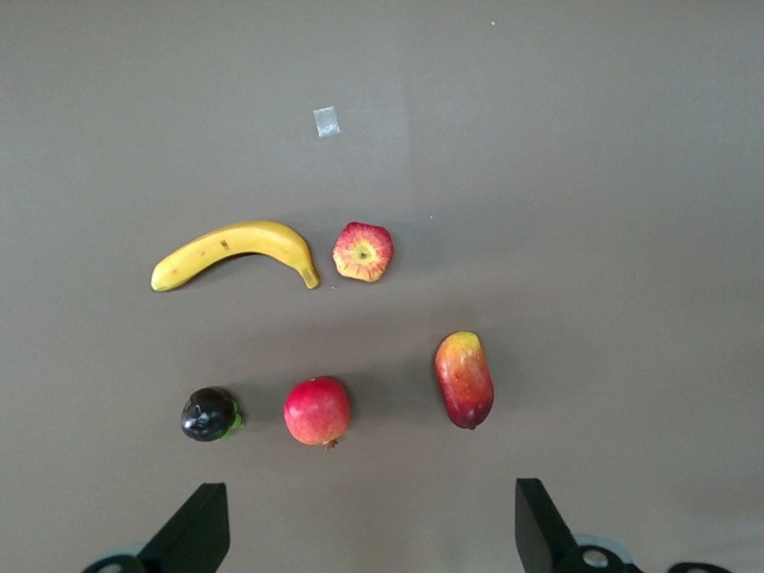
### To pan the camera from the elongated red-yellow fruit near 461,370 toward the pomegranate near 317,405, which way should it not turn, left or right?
right

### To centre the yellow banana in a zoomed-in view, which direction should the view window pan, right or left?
left

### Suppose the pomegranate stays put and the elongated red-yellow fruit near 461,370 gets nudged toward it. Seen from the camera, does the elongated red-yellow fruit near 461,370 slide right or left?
left

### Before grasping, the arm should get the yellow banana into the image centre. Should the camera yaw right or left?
left

